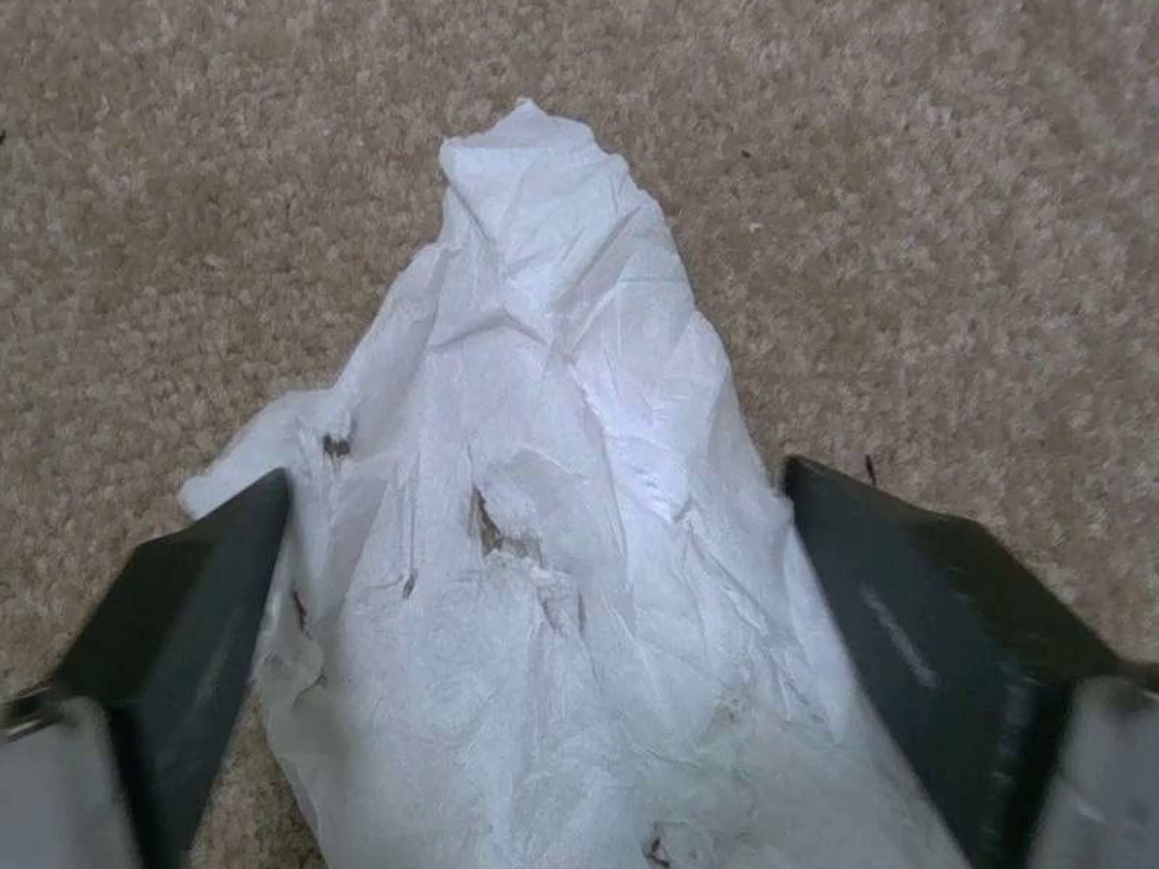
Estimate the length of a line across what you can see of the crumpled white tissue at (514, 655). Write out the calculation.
Physical span ≈ 9.4 cm
Opposite edges: (285, 775), (791, 511)
Span in the image = sqrt((791 - 285)^2 + (775 - 511)^2) = 571 px
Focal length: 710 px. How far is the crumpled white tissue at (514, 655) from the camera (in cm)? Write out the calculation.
Depth = focal length * physical span / span in the image = 710 * 9.4 / 571 = 11.7 cm
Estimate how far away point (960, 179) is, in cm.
14.2
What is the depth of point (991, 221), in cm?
14.0
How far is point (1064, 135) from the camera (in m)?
0.143
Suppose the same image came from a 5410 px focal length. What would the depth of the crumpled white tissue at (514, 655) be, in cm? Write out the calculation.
Depth = focal length * physical span / span in the image = 5410 * 9.4 / 571 = 89.1 cm
